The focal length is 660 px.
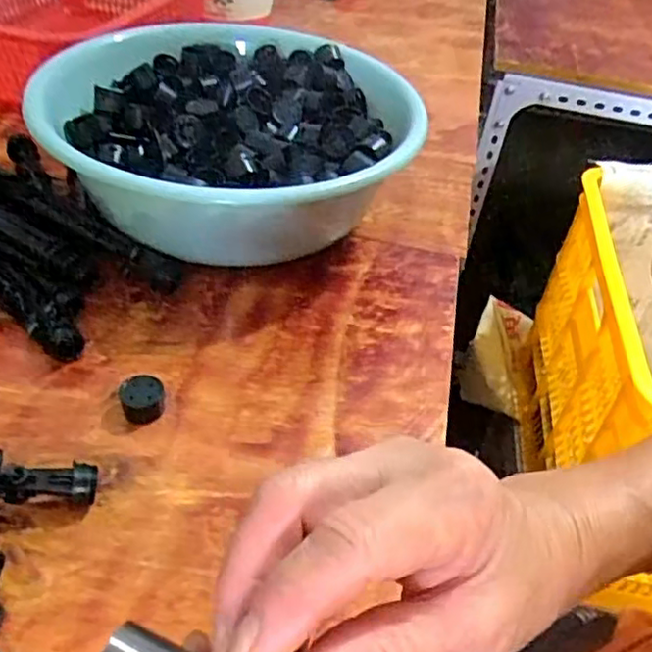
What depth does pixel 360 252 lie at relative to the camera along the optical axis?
21.49 inches

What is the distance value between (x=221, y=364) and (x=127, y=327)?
74 millimetres

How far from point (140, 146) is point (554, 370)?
1.879 ft

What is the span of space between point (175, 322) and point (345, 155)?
173 millimetres

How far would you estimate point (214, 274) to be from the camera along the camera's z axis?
49.8 cm

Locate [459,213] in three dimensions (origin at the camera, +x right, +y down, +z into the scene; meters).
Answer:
(0.122, -0.103, 0.603)

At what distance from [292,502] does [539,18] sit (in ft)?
3.46

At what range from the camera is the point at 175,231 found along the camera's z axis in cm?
46.3

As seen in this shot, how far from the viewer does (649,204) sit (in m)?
0.79

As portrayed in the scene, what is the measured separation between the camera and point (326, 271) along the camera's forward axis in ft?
1.71

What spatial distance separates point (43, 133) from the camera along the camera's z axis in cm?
43.9

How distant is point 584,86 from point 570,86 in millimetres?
19

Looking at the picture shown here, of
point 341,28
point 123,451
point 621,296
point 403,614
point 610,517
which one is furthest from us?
point 341,28

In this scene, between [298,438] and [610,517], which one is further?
[298,438]

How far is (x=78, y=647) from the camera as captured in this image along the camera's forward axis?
0.30 metres

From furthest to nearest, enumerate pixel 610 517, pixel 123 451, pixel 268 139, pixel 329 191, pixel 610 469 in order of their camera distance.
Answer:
pixel 268 139 → pixel 329 191 → pixel 123 451 → pixel 610 469 → pixel 610 517

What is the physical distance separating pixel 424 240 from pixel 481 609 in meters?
0.40

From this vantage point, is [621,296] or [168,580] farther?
[621,296]

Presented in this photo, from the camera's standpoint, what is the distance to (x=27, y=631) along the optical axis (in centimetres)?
30.3

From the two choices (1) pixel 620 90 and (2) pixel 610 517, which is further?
(1) pixel 620 90

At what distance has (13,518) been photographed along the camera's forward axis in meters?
0.34

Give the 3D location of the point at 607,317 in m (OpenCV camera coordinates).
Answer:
(0.276, -0.009, 0.642)

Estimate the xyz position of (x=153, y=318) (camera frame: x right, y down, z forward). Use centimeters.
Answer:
(-12.3, -0.6, 47.0)
